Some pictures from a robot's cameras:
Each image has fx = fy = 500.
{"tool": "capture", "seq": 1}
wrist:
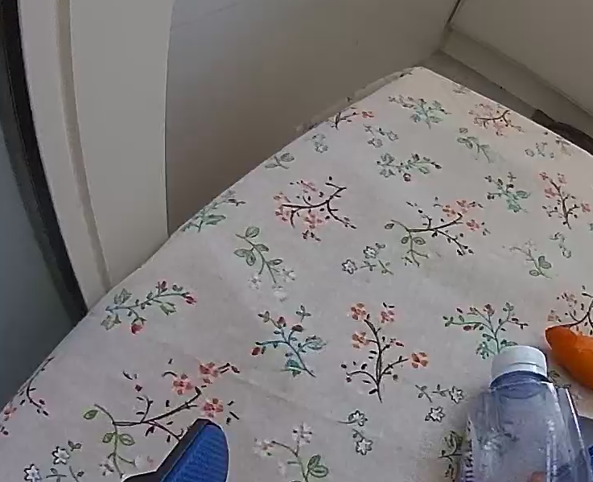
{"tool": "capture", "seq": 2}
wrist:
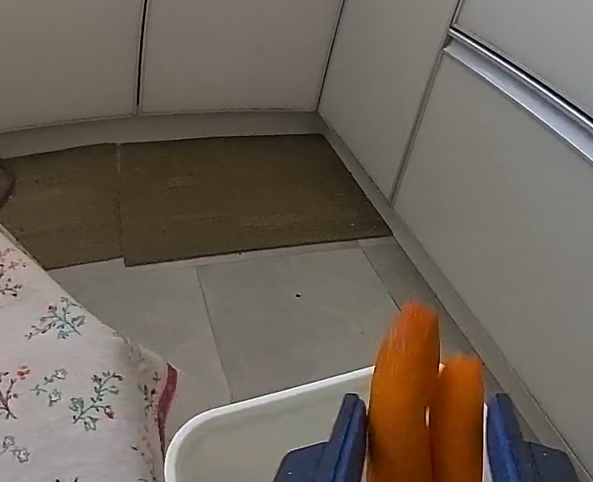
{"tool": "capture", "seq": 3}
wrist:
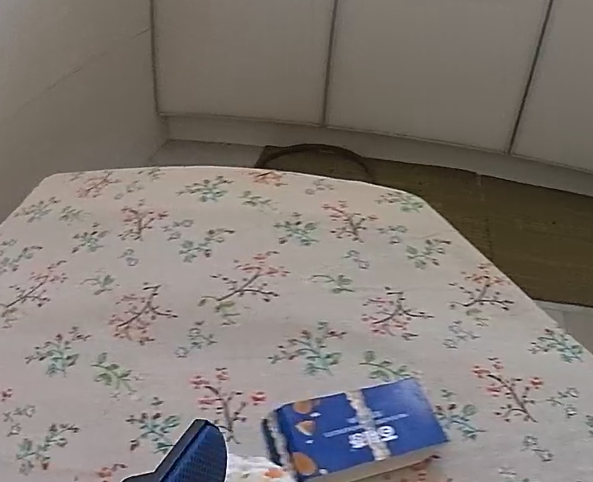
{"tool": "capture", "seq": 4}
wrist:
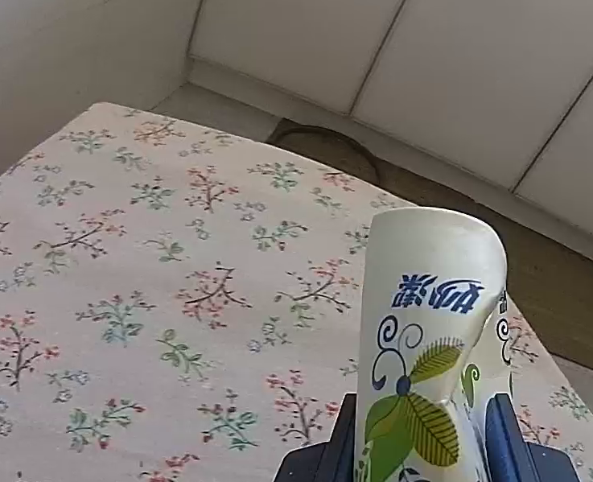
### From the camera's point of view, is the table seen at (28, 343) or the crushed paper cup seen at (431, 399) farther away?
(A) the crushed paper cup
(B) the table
B

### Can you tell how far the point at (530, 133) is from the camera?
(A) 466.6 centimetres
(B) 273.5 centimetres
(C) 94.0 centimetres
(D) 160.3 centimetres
C

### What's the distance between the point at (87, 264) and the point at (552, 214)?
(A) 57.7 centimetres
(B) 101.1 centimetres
B

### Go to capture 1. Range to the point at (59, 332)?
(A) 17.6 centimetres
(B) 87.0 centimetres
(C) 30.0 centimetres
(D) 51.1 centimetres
C

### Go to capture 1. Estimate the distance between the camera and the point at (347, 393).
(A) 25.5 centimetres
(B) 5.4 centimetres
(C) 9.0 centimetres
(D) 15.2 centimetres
A

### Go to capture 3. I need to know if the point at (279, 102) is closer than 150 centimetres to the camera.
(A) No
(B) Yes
B

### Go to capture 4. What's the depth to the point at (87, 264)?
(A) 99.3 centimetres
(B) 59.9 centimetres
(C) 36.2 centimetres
C

